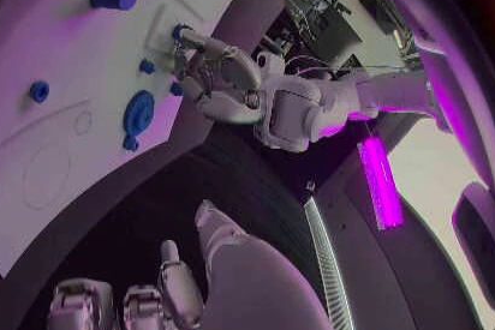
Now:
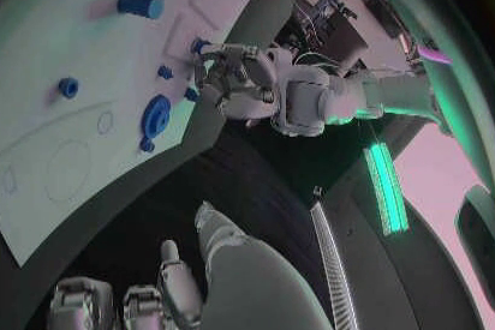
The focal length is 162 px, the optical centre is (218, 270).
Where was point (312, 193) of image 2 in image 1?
[306, 189]
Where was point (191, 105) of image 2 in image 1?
[178, 100]
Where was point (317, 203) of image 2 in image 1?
[311, 198]
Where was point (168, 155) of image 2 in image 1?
[155, 153]
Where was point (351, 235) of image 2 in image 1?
[345, 230]
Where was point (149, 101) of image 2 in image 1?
[131, 98]
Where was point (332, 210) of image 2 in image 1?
[325, 206]
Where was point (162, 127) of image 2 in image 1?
[146, 125]
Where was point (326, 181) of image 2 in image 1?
[319, 177]
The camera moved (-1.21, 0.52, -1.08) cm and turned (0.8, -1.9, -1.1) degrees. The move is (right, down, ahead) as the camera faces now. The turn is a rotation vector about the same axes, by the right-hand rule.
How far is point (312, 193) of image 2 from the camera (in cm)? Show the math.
In image 1: (306, 189)
Lens distortion: too large to triangulate
Estimated depth ≈ 250.9 cm
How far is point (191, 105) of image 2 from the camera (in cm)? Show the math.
In image 1: (178, 100)
Lens distortion: too large to triangulate
Estimated depth ≈ 28.7 cm
